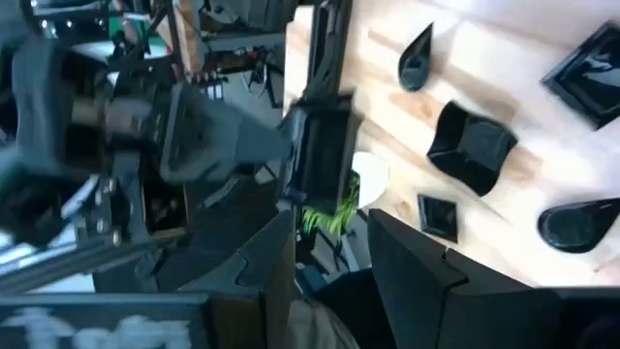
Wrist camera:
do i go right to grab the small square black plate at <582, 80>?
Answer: Yes
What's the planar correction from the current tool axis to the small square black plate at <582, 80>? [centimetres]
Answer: Right 22.3 cm, then up 3.5 cm
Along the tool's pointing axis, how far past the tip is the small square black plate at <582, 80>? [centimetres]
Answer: ~18.1 cm
